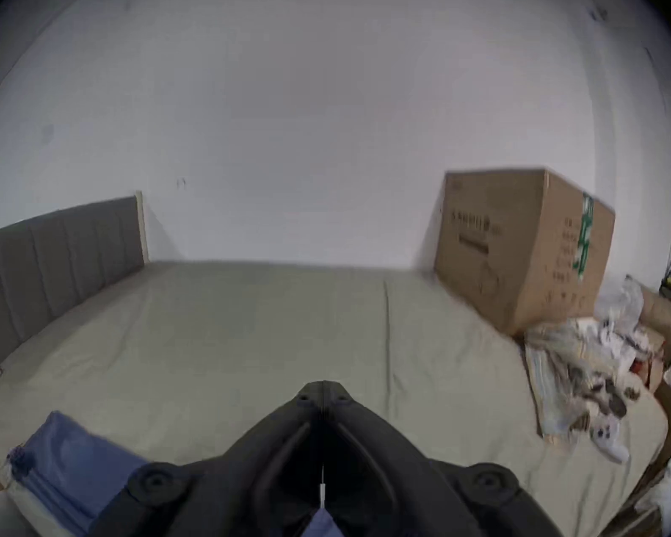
Input: Is the gap between the camera and the surface at [164, 211] smaller than 80 inches?
Output: yep
Input: Camera-to-surface at [503, 452] range (inches)?
Output: 9.8 inches
Input: How far does the surface at [388, 210] lie from the point of view of this shot (inches)?
Output: 42.0 inches
Input: Find the distance between the surface at [375, 178] and the camera. Use inches.
Output: 40.1 inches
Input: I want to know how far the surface at [227, 354] is from the camera. Use inches.
Output: 18.1 inches
